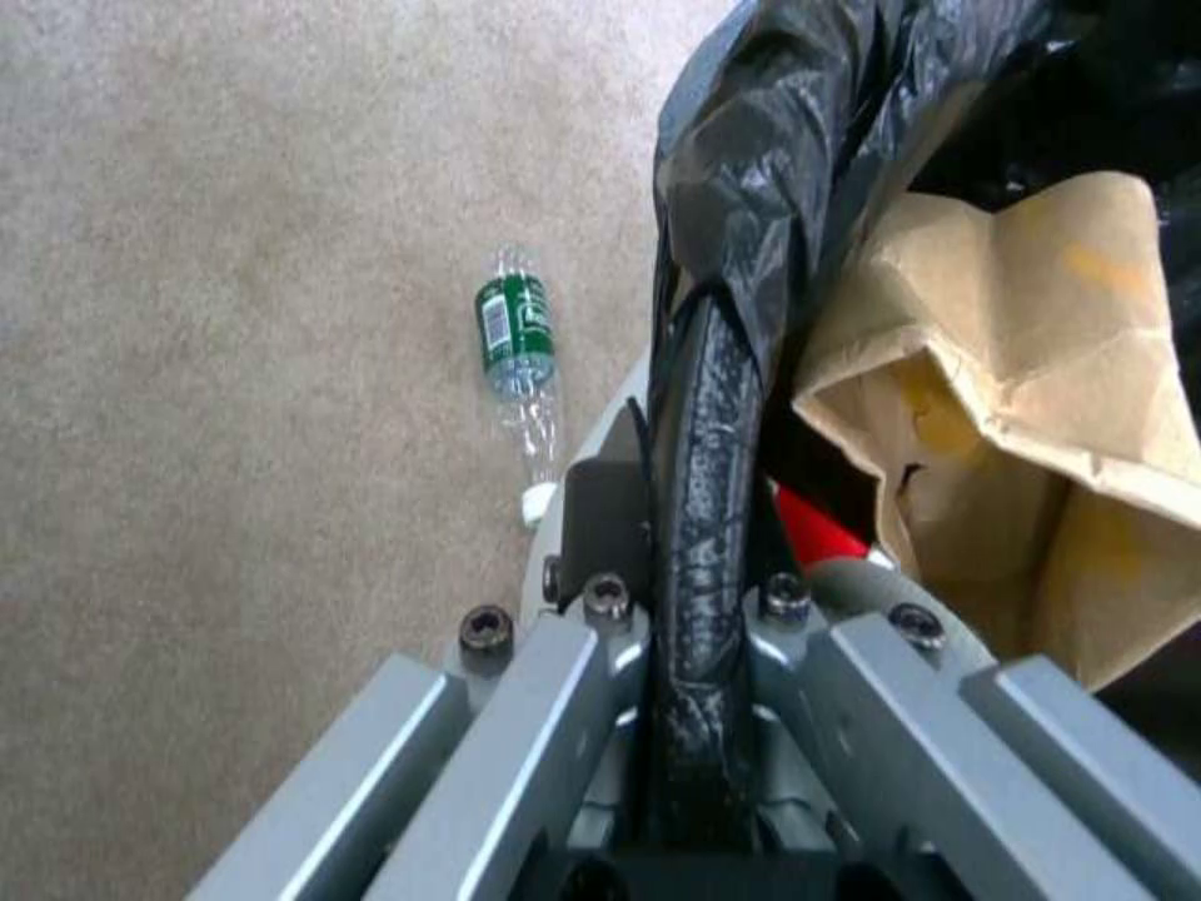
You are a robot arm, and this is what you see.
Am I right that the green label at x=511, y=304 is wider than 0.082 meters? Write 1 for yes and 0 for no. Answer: 0
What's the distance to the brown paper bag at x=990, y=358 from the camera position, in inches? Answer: 5.0
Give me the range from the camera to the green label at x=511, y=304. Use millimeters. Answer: 489
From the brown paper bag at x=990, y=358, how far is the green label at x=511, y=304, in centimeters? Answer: 39.9
